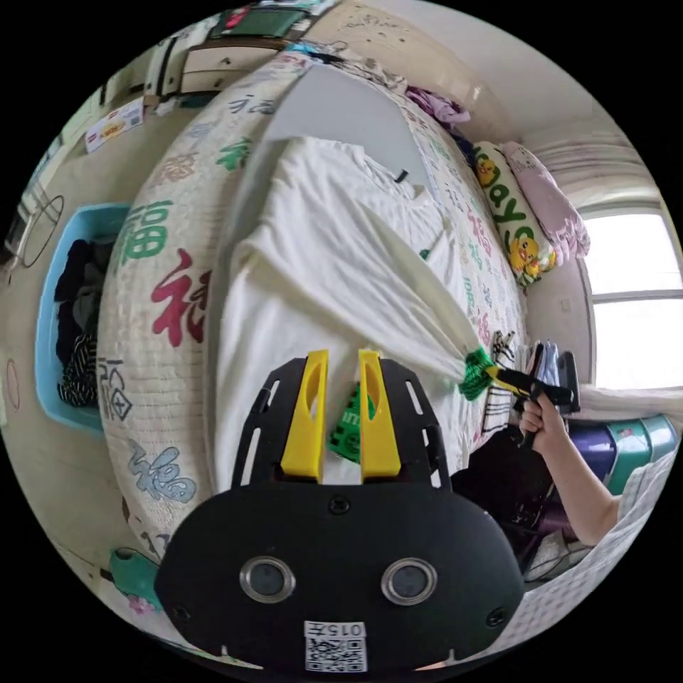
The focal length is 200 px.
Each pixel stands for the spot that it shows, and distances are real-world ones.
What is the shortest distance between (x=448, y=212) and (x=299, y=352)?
66.3 cm

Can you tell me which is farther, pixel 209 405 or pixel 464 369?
pixel 464 369

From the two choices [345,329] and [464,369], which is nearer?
[345,329]

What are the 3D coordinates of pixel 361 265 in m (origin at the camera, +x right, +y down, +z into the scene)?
(0.024, -0.124, 0.280)

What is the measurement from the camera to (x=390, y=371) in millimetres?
103

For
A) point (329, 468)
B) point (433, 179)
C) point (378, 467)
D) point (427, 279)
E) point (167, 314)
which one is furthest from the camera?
point (433, 179)

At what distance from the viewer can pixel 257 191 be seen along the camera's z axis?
0.217m

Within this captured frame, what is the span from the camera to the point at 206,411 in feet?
0.608

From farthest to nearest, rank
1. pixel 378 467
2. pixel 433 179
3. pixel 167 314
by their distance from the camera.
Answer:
pixel 433 179 > pixel 167 314 > pixel 378 467

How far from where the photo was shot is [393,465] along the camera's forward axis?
62 mm

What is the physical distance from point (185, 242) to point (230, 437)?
0.239 m

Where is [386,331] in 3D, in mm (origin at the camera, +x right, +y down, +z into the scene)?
(62, -27, 295)

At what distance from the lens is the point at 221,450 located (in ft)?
0.576

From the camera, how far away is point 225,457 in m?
0.178

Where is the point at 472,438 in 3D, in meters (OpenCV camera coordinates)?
(0.401, 0.282, 0.519)

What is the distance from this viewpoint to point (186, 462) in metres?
0.164

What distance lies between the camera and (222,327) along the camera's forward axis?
189 mm

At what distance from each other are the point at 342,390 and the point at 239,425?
136mm

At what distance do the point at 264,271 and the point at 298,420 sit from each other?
195 mm

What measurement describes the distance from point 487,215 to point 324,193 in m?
1.199

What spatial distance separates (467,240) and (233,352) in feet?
2.512

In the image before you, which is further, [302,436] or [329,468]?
[329,468]

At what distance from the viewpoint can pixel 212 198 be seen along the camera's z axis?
0.192 metres
